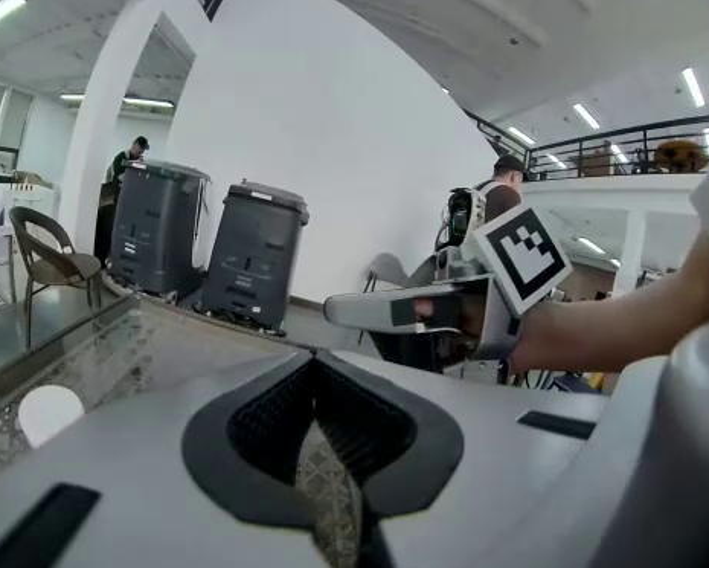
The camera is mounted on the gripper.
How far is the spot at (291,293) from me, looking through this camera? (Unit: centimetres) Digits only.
214
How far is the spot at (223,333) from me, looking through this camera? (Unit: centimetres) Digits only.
48
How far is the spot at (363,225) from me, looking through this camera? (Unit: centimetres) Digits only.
211
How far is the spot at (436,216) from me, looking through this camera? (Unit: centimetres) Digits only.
227
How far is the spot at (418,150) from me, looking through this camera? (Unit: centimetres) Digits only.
200
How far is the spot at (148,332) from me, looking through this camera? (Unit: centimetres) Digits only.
36
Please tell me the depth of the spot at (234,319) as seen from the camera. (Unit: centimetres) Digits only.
137
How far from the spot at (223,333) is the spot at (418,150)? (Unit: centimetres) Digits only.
228
